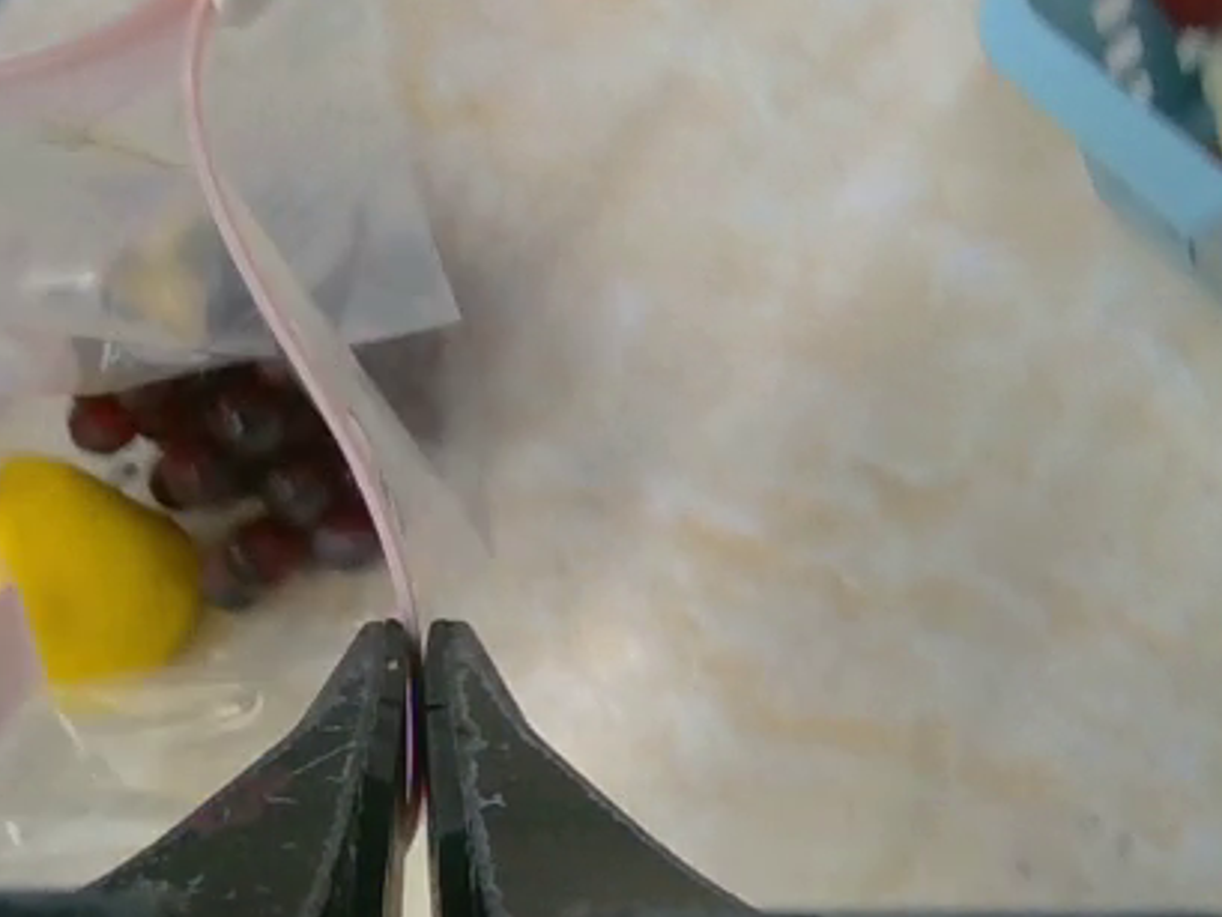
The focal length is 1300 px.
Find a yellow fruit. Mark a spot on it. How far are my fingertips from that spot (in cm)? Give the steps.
Where the fingertips would meet: at (420, 650), depth ≈ 14.9 cm
Yellow fruit: at (85, 569), depth ≈ 36.8 cm
Ahead = object depth - fingertip depth = 36.8 - 14.9 = 21.9 cm
Right of the fingertips ≈ -10.1 cm
Down from the fingertips ≈ 0.7 cm
Distance = √(ahead² + right² + down²) = √(21.9² + (-10.1)² + 0.7²) = 24.1 cm
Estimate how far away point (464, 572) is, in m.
0.354
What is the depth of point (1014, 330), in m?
0.295
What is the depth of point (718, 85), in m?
0.356
